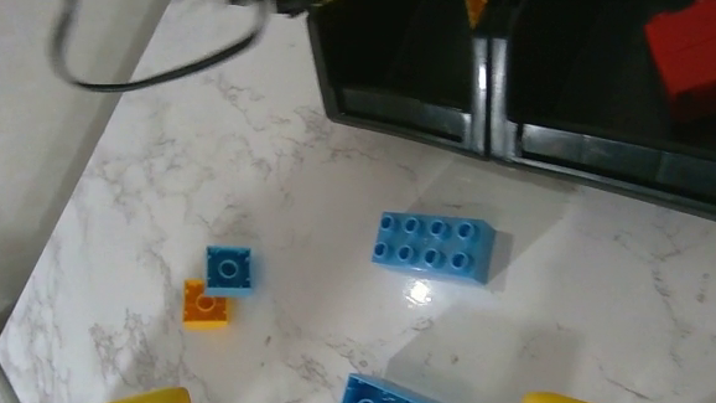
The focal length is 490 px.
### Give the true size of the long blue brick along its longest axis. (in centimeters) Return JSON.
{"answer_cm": 6.7}

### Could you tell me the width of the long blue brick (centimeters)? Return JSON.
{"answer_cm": 3.2}

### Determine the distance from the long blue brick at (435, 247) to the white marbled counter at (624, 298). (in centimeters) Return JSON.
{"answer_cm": 9.4}

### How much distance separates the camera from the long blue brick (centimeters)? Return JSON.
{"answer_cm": 26.5}

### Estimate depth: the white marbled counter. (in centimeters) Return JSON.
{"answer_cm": 22.5}

